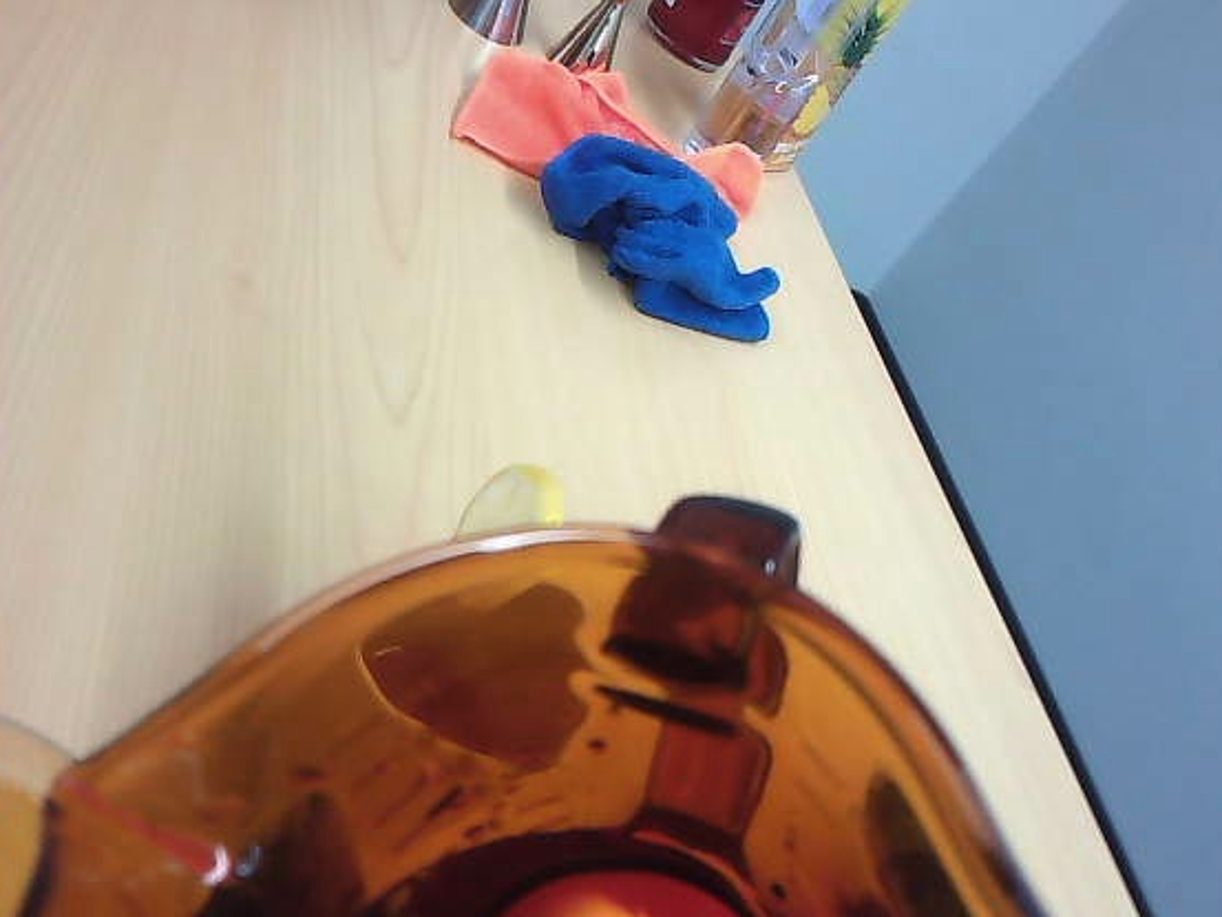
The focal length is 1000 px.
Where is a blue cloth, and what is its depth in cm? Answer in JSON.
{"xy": [622, 195], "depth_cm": 60.7}
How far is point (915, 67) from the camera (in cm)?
214.5
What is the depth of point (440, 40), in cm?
71.9
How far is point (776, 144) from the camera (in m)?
0.826
